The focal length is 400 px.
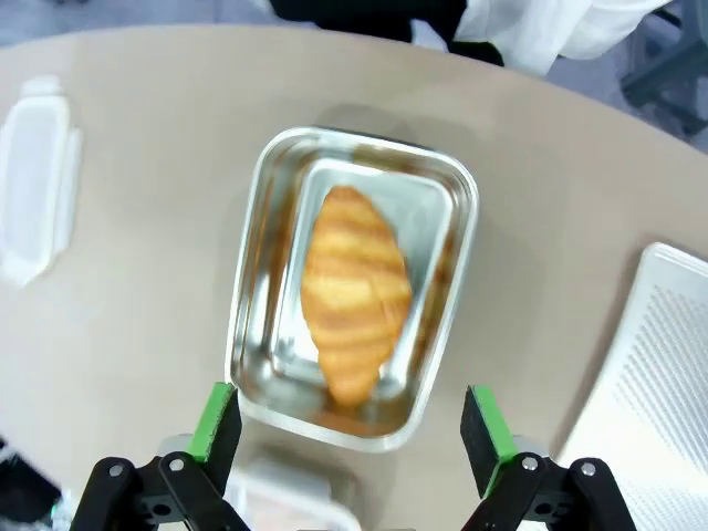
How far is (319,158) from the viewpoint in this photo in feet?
0.844

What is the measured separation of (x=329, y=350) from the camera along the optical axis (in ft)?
0.809

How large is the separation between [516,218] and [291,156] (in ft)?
0.493

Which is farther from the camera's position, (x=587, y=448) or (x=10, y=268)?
(x=10, y=268)

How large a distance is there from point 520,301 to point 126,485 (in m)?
0.251

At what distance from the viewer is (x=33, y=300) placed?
354mm

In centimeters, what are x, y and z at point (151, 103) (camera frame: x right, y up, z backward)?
(-17.0, 14.1, -28.4)

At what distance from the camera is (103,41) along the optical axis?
285mm

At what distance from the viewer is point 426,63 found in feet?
0.795

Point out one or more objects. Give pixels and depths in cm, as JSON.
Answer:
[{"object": "steel tin", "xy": [249, 253], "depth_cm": 23.6}, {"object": "perforated metal tray", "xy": [665, 353], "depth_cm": 24.3}, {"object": "golden croissant", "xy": [354, 291], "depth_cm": 23.1}]

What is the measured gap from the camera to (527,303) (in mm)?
260

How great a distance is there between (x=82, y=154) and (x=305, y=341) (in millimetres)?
275

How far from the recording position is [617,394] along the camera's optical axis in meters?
0.255

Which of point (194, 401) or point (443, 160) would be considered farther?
point (194, 401)

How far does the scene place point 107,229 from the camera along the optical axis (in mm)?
313

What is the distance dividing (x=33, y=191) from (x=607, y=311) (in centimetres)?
54.2

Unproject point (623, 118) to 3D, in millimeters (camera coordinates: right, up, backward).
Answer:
(187, 108, -222)

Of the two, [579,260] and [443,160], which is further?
[579,260]
